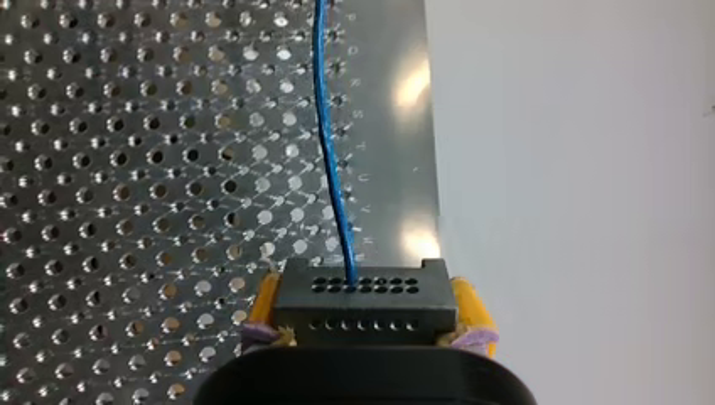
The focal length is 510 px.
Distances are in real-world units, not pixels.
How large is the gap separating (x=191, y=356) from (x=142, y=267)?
0.060m

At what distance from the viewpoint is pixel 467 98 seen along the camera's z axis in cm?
33.8

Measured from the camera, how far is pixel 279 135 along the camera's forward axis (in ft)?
1.026

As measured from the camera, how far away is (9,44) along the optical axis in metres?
0.285

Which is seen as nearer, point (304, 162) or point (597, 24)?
point (304, 162)

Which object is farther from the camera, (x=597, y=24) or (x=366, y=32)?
(x=597, y=24)

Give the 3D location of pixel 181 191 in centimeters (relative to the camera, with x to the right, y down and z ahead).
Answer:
(-10.6, -1.5, 30.2)

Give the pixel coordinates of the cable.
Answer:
(327,152)

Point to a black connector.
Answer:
(366, 314)

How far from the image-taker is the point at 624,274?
35.9cm

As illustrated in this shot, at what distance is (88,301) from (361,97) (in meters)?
0.203

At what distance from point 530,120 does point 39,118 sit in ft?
0.991

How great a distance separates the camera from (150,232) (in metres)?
0.300

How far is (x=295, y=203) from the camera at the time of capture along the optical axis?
1.032ft

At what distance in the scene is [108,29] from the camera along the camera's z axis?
0.294 meters

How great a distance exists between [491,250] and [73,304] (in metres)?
0.260

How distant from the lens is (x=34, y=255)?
0.288m

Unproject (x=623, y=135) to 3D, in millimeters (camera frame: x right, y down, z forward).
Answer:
(184, -57, 357)
